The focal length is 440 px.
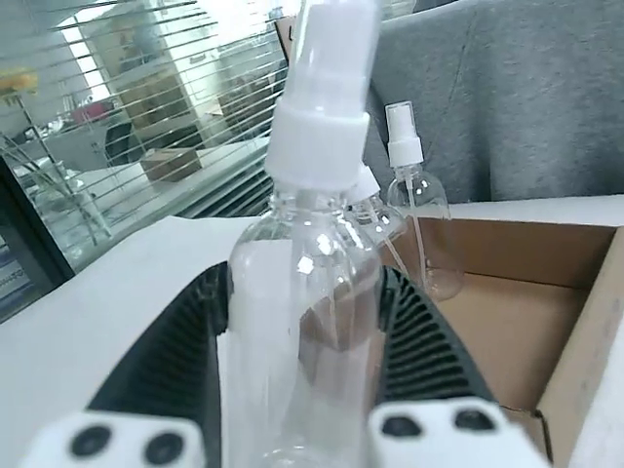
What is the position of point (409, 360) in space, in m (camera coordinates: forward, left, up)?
(0.101, -0.020, -0.029)

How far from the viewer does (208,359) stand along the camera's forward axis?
10.0 cm

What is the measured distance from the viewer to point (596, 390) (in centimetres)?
24.6

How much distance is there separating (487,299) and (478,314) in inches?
0.71

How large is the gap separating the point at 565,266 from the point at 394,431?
11.09 inches

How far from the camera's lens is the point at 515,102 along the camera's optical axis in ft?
1.309

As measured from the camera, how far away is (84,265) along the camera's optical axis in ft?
2.701

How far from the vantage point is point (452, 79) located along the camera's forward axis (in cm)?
42.7

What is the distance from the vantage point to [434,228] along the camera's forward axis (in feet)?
1.079

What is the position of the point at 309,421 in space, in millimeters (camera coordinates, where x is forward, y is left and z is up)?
(130, 3, -55)

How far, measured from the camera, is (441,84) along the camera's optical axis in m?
0.437

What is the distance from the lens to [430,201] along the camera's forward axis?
0.319 metres

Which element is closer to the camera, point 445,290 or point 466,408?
point 466,408

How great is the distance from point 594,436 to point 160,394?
234 mm

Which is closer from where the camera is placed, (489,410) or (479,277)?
(489,410)

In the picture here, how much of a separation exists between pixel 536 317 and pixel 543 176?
0.551 ft

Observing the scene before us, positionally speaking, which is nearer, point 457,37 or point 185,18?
point 457,37

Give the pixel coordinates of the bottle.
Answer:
(303,293)
